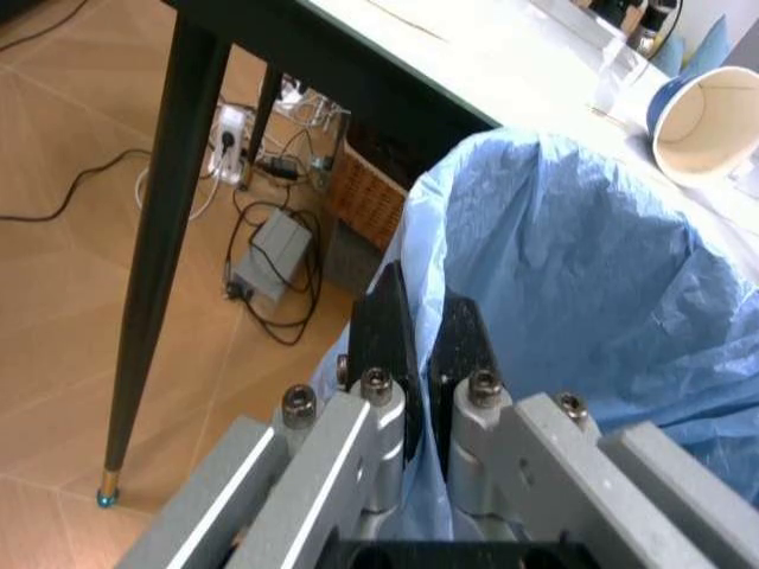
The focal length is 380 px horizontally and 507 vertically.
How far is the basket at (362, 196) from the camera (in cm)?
104.0
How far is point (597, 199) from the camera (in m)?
0.190
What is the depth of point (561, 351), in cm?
22.6
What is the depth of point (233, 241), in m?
1.104
